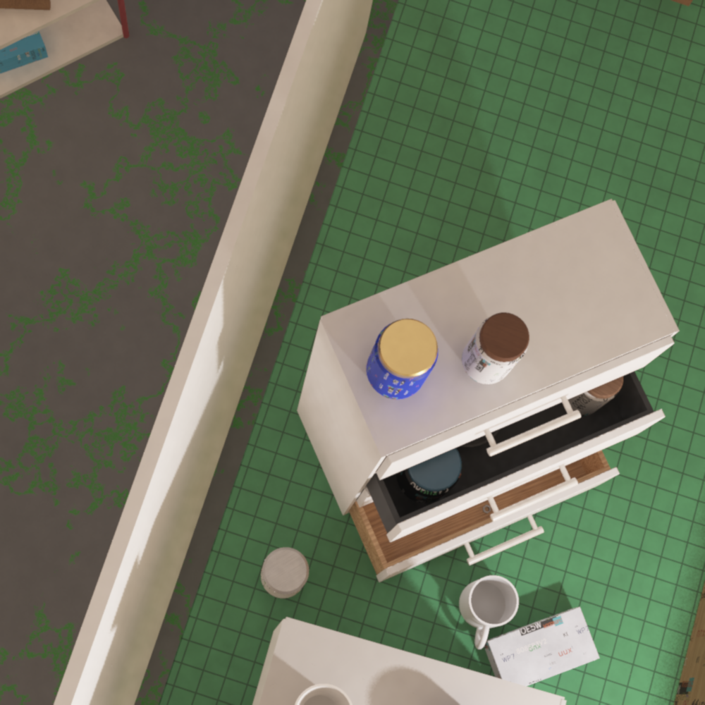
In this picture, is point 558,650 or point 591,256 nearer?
point 591,256

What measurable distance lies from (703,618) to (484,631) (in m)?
0.71

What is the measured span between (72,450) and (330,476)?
93.2 cm

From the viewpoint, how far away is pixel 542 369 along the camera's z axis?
185.7cm

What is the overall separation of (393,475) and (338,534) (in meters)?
0.33

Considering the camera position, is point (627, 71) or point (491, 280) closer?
point (491, 280)

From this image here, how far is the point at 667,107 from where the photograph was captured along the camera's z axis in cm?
263.6

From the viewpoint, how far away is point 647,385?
8.239ft

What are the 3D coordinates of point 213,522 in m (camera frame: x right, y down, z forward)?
(-0.300, 0.367, 3.090)

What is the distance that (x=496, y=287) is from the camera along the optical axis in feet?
6.16

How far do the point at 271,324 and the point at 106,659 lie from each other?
130.5 centimetres

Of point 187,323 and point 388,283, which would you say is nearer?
point 388,283

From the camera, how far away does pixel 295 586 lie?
2271 mm

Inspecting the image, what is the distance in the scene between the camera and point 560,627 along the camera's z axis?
2.35m

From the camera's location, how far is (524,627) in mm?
2350

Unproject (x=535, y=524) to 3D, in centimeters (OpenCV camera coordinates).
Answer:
(30.0, 28.3, 235.3)

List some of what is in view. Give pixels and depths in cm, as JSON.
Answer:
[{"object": "box", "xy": [542, 648], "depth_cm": 233.9}, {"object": "can", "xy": [284, 572], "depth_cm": 227.4}]

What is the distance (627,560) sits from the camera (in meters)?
2.44
